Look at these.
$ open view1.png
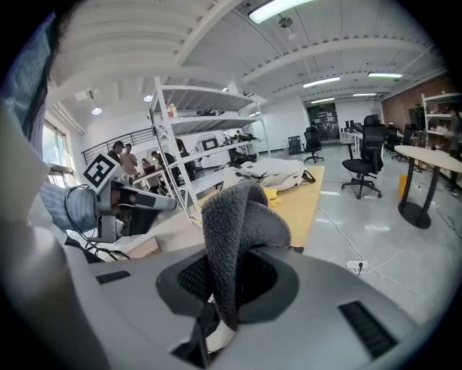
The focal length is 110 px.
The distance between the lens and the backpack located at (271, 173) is 51 cm.
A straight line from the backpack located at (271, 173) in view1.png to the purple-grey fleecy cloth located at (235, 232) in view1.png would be 49 cm long.
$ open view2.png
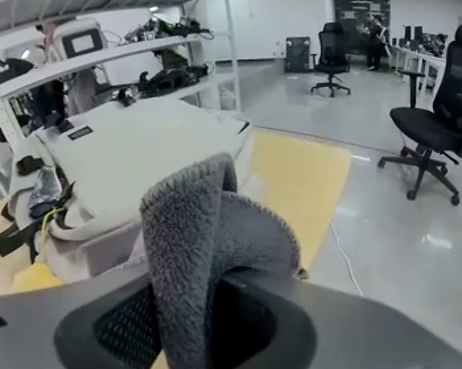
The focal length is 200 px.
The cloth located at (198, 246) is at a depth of 7 cm.
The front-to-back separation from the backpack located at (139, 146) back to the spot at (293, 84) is 335 cm.
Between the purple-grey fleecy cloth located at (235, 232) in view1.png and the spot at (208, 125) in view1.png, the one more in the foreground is the purple-grey fleecy cloth located at (235, 232) in view1.png.
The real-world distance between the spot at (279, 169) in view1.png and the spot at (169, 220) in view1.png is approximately 168 cm.
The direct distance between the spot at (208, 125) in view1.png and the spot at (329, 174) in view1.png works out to 274 cm.
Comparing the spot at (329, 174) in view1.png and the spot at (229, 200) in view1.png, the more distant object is the spot at (329, 174) in view1.png.
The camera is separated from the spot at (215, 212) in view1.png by 7 cm.
